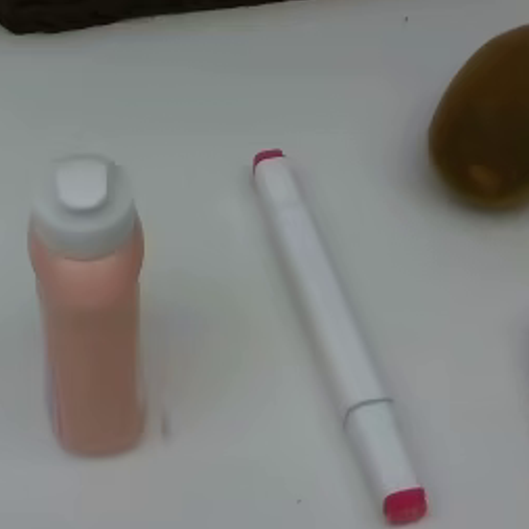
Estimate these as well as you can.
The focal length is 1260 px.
Suppose the pink bottle seen at (84, 239) and the brown kiwi trade spots. Would the pink bottle seen at (84, 239) then be the one farther left in the image? no
In a photo editor, should I drag the pink bottle seen at (84, 239) left or right to bring it horizontally closer to the brown kiwi? right
